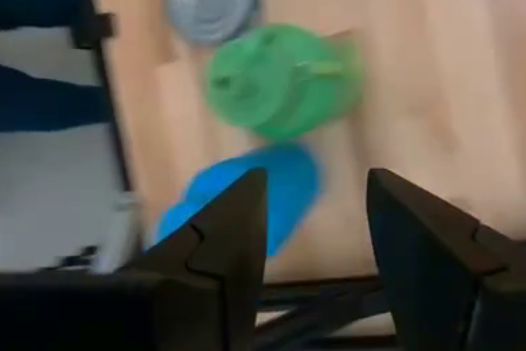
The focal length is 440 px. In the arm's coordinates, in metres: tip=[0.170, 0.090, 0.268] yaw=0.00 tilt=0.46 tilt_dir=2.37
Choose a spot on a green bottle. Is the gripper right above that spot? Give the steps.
Green bottle: pixel (283, 75)
Going straight down, the gripper lands at: (400, 118)
Gap right in the image ≈ -0.060 m
Gap up in the image ≈ 0.033 m
Image right, in the arm's axes = (cos(yaw), sin(yaw)) = (cos(0.00), sin(0.00)) = (1.000, 0.000)
Image up, in the arm's axes = (-sin(yaw), cos(yaw)) = (0.000, 1.000)
Move = gap right * image right + gap up * image up = -0.060 * (1.000, 0.000) + 0.033 * (0.000, 1.000) = (-0.060, 0.033) m
New position = tip + move = (0.170, 0.090) + (-0.060, 0.033) = (0.110, 0.123) m
Distance to move = sqrt((-0.060)^2 + 0.033^2) = 0.068 m
Lined up (within 0.02 m)? 0.068 >= 0.02, so no
